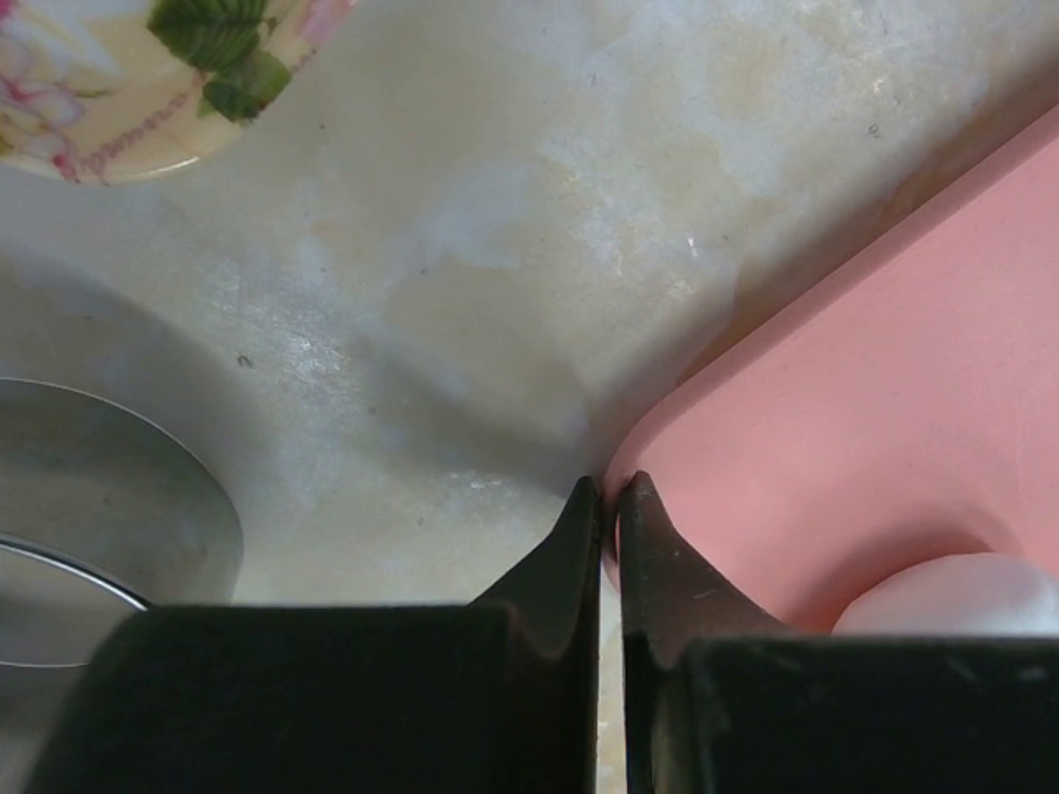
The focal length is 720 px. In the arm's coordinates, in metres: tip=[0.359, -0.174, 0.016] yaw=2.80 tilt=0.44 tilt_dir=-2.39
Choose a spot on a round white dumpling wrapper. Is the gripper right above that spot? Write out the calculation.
Round white dumpling wrapper: at (967, 594)
Where the gripper would land: (613, 483)
Offset right in the image ≈ 0.080 m
Offset up in the image ≈ -0.030 m
Image right, in the arm's axes = (cos(yaw), sin(yaw)) = (cos(2.80), sin(2.80)) = (-0.942, 0.335)
Image up, in the arm's axes = (-sin(yaw), cos(yaw)) = (-0.335, -0.942)
Move = offset right × image right + offset up × image up = 0.080 × (-0.942, 0.335) + (-0.030) × (-0.335, -0.942) = (-0.065, 0.055) m
New position = tip + move = (0.359, -0.174) + (-0.065, 0.055) = (0.294, -0.119) m
Length of the move = √((-0.065)² + 0.055²) = 0.085 m
Lined up (within 0.02 m)? 0.085 ≥ 0.02, so no
